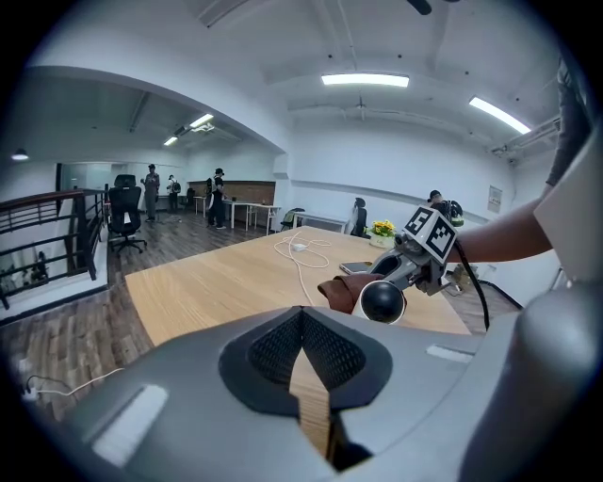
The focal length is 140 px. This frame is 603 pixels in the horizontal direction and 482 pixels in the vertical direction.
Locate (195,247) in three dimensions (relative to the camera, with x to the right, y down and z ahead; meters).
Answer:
(-1.835, 0.155, 2.161)

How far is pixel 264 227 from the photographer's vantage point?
4.104 meters

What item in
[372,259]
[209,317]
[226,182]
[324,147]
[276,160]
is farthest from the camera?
[226,182]

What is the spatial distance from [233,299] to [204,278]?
0.113m

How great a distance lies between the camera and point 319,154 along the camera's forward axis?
3.030 meters

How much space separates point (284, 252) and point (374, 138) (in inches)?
132.00

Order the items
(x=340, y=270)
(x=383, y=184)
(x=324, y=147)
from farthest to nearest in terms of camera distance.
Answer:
1. (x=324, y=147)
2. (x=383, y=184)
3. (x=340, y=270)

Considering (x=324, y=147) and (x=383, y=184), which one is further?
(x=324, y=147)

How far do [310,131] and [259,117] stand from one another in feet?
4.566

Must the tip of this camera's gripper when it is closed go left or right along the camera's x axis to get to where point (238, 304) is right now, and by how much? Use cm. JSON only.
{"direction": "left", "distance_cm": 12.9}

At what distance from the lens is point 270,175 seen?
3658mm

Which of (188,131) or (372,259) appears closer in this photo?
(372,259)

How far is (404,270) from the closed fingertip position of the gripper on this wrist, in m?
0.193

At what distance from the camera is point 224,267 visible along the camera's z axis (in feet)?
1.221

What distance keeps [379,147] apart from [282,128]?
2159 mm

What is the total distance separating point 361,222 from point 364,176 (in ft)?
3.589

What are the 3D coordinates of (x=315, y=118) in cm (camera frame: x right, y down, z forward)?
(36.2, -294.9, 285.8)

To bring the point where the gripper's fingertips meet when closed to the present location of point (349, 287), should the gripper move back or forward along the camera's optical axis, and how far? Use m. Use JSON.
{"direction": "forward", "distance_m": 0.123}

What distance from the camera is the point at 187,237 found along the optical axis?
8.261 feet

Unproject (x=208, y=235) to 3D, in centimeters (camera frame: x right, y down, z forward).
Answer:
(-201.8, -5.5, 281.7)

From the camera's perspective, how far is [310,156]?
312.3 centimetres

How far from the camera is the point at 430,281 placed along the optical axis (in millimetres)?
193

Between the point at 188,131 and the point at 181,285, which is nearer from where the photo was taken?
the point at 181,285

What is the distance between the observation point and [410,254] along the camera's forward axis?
0.718ft

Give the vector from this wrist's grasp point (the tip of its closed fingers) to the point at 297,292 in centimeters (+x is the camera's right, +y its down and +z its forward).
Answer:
(-1.5, 7.4, 21.2)

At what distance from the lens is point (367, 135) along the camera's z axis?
251.2cm

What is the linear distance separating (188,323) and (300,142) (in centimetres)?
389.6
